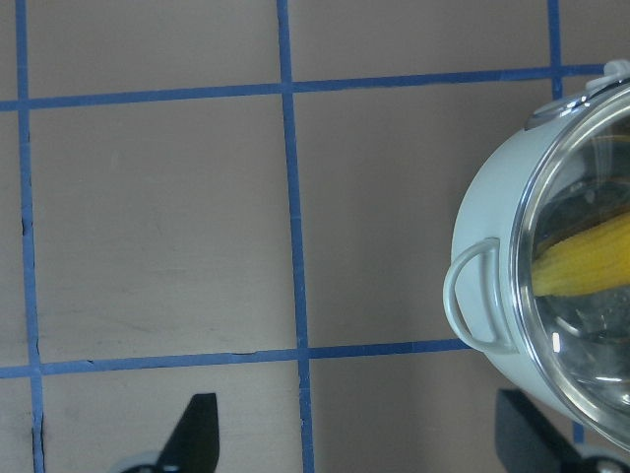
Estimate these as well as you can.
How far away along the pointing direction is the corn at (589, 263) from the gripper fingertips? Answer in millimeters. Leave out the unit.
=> 161
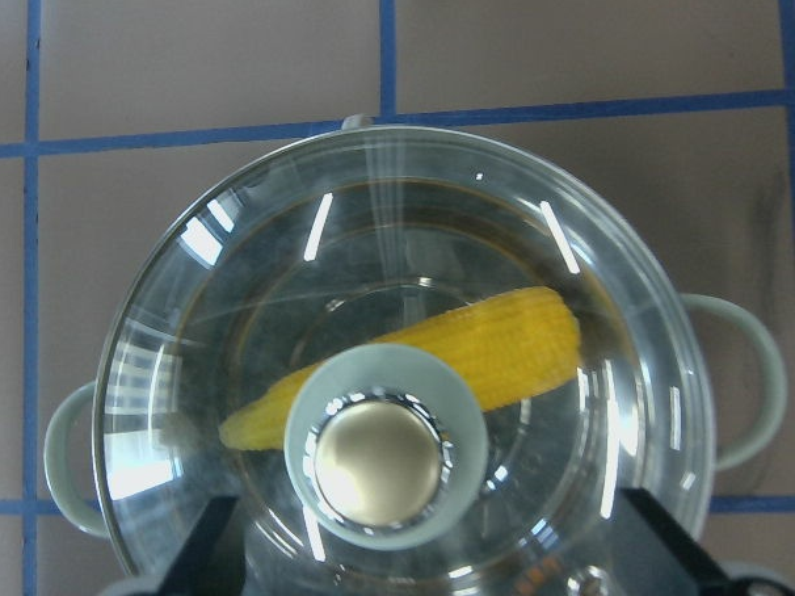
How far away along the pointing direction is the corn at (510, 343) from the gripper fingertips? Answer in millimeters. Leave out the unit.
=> 115
